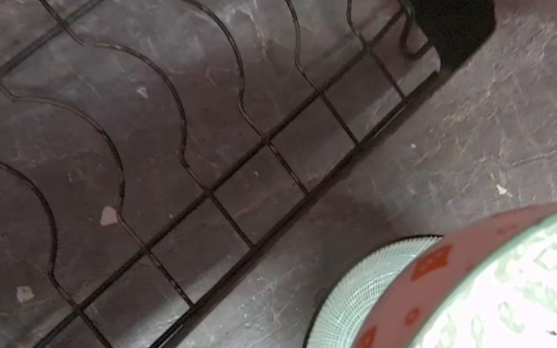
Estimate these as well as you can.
sensor-to-point at (198, 206) distance = 226 millimetres.
depth at the point at (2, 50) = 226 millimetres.
further back: the point at (15, 179) or the point at (452, 269) = The point at (15, 179).
the point at (48, 62) range from camera = 228 millimetres.
